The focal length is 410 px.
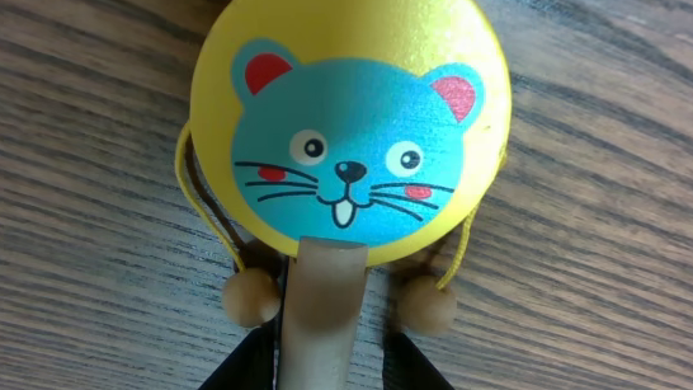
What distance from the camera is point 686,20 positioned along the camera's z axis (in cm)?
6.7

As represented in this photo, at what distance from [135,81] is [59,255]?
0.145ft

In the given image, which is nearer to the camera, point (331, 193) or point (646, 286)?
point (331, 193)

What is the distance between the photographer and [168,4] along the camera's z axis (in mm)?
64

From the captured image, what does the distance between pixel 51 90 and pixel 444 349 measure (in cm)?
9.8

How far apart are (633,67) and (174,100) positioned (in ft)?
0.256

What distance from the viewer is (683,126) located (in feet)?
0.246

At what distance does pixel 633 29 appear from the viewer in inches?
2.66

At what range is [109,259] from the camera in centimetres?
8.6

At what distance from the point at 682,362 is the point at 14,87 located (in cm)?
15.6

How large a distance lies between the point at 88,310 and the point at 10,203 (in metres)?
0.029

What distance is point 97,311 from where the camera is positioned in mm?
92

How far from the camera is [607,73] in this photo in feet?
0.231

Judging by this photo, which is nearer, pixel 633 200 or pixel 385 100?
pixel 385 100

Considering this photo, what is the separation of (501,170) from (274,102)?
0.044 m

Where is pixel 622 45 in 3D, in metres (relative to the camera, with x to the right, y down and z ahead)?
(0.045, -0.024, 0.068)

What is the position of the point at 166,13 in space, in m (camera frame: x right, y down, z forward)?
(-0.029, -0.029, 0.064)

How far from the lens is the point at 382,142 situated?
6.4cm

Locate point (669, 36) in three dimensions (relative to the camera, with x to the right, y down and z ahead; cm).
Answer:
(5.2, -2.5, 6.8)

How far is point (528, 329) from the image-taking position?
0.318ft

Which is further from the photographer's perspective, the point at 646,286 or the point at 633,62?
the point at 646,286
